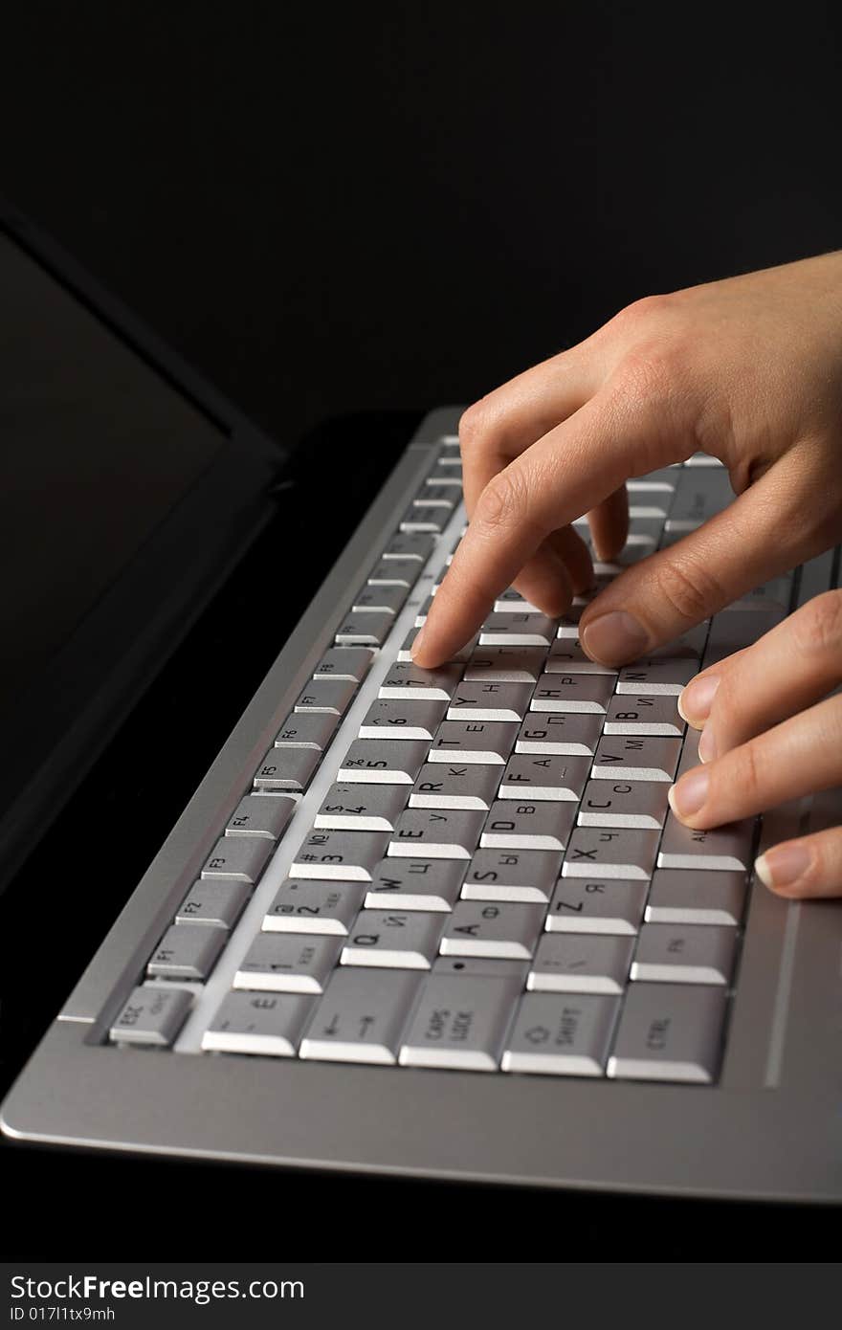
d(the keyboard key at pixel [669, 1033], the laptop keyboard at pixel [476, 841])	7.6 cm.
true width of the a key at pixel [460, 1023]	2.7 cm.
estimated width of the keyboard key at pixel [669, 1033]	2.4 cm.
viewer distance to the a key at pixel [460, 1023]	41.0 cm.
